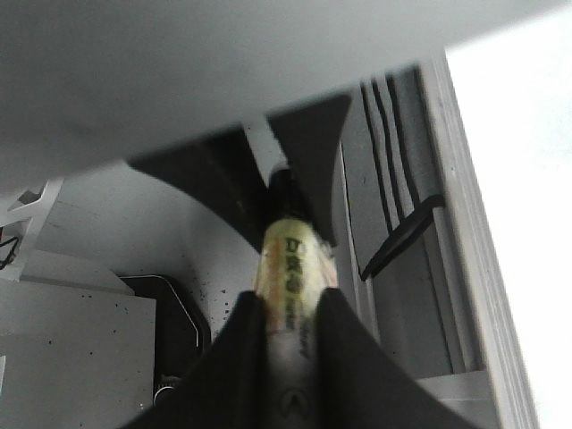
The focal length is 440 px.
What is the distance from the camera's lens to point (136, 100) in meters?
0.068

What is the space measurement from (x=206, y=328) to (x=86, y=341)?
0.398 meters

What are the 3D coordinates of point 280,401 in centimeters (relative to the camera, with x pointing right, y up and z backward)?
(-0.2, -3.9, -8.8)

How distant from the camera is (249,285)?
3.491 feet

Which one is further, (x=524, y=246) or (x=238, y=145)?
(x=524, y=246)

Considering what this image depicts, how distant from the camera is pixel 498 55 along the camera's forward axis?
0.932 ft

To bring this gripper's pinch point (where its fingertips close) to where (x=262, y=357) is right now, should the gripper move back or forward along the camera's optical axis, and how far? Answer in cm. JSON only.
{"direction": "back", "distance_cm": 2.6}

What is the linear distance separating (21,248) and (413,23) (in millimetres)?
528

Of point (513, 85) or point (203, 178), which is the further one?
point (513, 85)

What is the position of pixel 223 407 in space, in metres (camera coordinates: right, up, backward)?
(-0.010, -0.030, -0.066)

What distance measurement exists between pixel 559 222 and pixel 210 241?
94.5cm

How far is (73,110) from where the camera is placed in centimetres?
6.8

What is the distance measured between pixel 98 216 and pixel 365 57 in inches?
45.88

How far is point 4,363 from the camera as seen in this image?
0.475 m

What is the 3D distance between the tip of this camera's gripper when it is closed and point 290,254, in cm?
1.9

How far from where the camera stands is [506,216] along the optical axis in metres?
0.254

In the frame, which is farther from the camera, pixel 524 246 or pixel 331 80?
pixel 524 246

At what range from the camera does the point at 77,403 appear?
57.7 cm

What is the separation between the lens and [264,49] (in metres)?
0.062

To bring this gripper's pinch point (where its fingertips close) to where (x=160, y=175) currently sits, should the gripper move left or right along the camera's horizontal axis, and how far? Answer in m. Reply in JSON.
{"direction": "left", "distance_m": 0.034}

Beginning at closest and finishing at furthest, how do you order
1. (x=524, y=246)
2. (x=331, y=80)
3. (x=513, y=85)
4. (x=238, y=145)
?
(x=331, y=80)
(x=238, y=145)
(x=524, y=246)
(x=513, y=85)

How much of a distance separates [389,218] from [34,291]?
1.430 ft

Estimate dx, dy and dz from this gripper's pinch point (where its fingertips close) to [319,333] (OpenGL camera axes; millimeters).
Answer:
(6, 4, 24)

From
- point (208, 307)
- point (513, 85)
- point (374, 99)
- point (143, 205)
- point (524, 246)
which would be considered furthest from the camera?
point (143, 205)

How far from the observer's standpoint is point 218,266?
1081mm

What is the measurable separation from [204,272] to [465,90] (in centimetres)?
87.7

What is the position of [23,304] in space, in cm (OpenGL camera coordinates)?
(-31.3, -11.7, -52.0)
